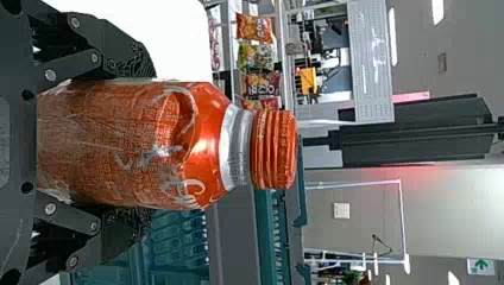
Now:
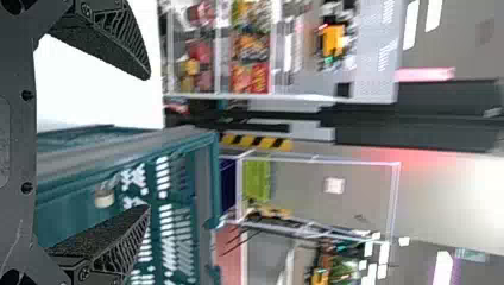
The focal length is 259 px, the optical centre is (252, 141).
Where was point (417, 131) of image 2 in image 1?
[419, 144]
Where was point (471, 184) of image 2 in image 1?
[468, 193]
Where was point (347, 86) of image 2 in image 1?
[349, 111]
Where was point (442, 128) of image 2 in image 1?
[440, 139]
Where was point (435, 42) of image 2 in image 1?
[402, 74]
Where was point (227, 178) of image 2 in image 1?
hidden
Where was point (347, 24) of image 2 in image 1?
[319, 65]
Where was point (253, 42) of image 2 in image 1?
[259, 80]
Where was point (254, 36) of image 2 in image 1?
[260, 74]
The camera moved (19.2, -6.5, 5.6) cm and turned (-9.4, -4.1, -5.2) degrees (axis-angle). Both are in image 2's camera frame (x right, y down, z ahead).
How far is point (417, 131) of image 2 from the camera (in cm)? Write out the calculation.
In image 1: (419, 144)
Lens distortion: small
Corrected for the turn = (419, 144) rotated by (9.4, 4.1, 5.2) degrees = (449, 117)
Disparity in x = 449 − 417 = 32 px
Pixels from centre = 449 − 252 = 197 px
Depth = (focal length × move right − pixels from centre × move ahead) ÷ disparity = (259 × 19.2 − 197 × 5.6) ÷ 32 = (4972.8 − 1103.2) ÷ 32 = 3869.6 ÷ 32 = 120.9 cm
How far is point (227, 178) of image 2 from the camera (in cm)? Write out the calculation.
In image 1: hidden, so can't triangulate
Depth ≈ 206.3 cm
